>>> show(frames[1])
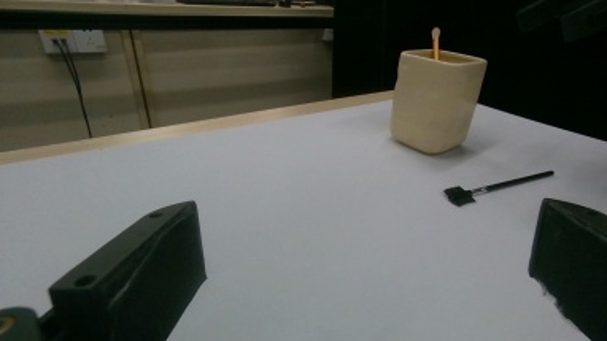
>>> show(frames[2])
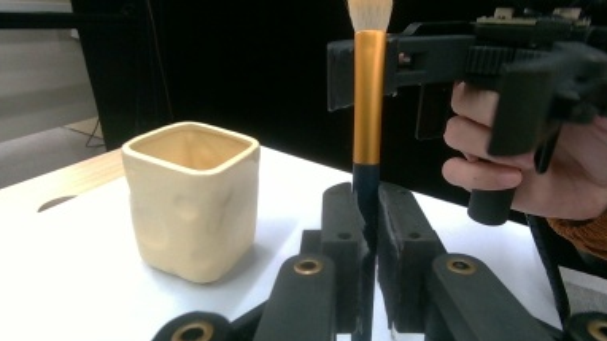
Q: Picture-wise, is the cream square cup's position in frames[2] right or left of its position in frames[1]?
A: left
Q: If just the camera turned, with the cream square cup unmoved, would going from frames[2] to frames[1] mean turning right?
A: no
